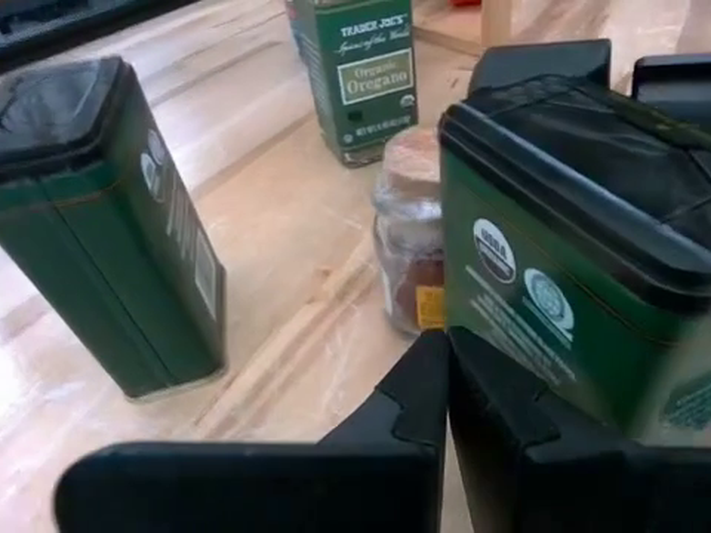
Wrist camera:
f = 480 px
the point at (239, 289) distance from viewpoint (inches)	7
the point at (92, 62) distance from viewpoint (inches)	5
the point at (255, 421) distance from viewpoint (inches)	5
